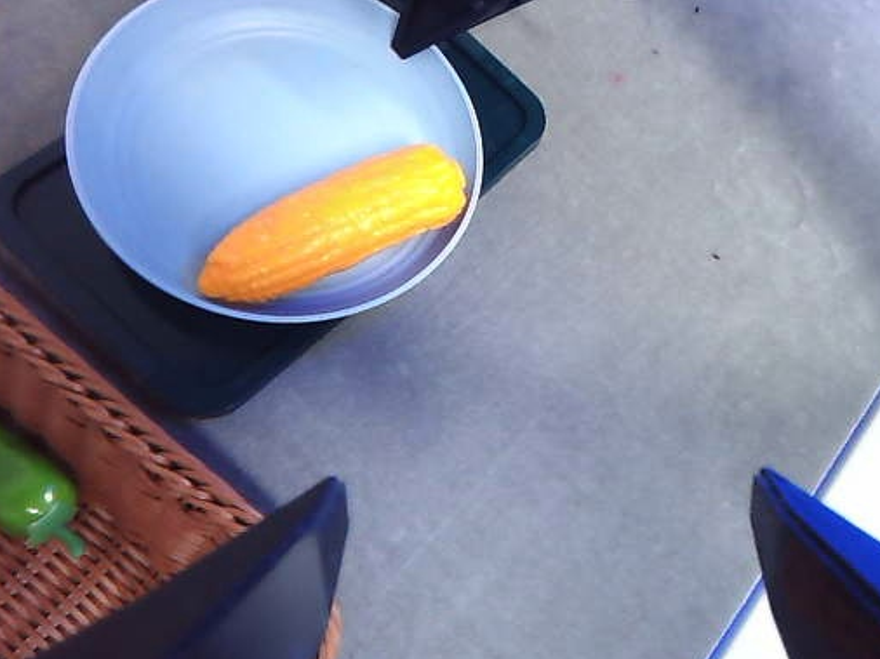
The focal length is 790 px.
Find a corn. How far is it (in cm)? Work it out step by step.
Pixel: (331, 221)
Edges: (198, 284), (460, 167)
Size in the image = √((460 - 198)² + (284 - 167)²) = 287 px
True size ≈ 14.4 cm
Depth = focal length · true size / size in the image = 790 · 14.4 / 287 = 39.6 cm
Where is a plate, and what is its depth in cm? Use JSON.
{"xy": [244, 79], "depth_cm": 45.0}
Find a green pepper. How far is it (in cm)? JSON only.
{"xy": [26, 496], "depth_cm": 31.5}
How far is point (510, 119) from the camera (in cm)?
49.2
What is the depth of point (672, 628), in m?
0.41
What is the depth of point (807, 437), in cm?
46.8
